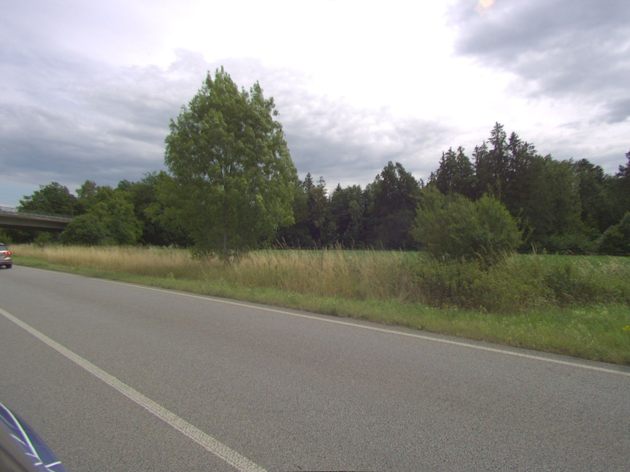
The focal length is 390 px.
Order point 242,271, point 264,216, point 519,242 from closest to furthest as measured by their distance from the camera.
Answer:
point 519,242 < point 242,271 < point 264,216

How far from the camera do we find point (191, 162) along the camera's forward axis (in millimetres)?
18463

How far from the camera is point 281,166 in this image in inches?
714

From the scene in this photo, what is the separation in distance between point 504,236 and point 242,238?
41.4ft

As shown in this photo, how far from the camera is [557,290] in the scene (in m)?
9.18

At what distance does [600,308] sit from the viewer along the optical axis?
24.5ft

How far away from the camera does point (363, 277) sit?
12.3 meters

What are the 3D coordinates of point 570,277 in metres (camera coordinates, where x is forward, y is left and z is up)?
(9.31, -6.22, -0.99)

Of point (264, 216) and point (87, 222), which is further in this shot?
point (87, 222)

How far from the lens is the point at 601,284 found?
8.81m

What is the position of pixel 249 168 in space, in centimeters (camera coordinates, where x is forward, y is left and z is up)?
(2214, 368, 368)

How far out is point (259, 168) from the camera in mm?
19938

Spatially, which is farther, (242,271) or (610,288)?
(242,271)

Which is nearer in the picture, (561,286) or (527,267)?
(561,286)

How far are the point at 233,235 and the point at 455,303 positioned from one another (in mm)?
15371

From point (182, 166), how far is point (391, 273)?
12487 millimetres

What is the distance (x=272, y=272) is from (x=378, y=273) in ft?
12.3

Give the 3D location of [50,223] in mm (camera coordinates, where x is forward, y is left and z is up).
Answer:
(82086, 53423, 2477)

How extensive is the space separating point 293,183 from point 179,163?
17.7ft

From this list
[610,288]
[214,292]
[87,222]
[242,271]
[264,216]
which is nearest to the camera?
[610,288]

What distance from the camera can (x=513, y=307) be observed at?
26.6ft

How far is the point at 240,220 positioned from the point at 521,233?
12.2 metres

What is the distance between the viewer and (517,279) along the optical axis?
839 cm
